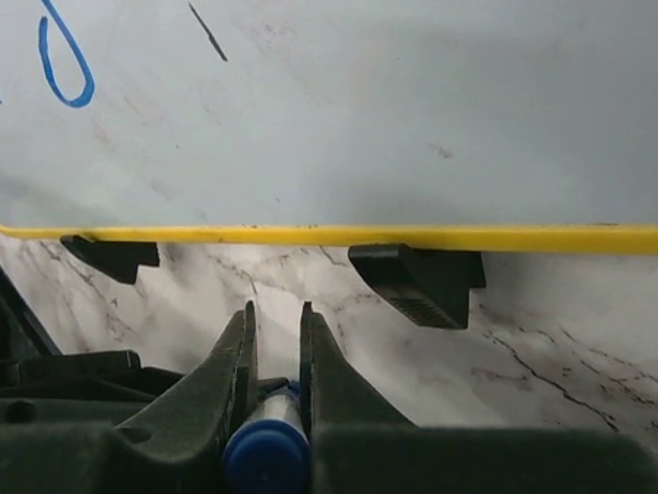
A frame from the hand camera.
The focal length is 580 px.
Q: Does the point at (139, 126) fall at a range of less than 0.2 meters from the camera?
A: Yes
Q: How far would I have to move to get from the point at (534, 301) to the point at (573, 379) in a straight line? Answer in a sentence.
A: That's roughly 0.019 meters.
Q: Looking at this photo, what's the depth of the point at (398, 329)? Answer in a sentence.
A: The depth is 0.163 meters.
Q: distance from camera to the point at (573, 379)? Answer in a sentence.
A: The depth is 0.130 meters.
Q: Which of the point at (269, 446) and the point at (534, 301) is at the front, depth-wise? Answer in a sentence.
A: The point at (269, 446) is closest.
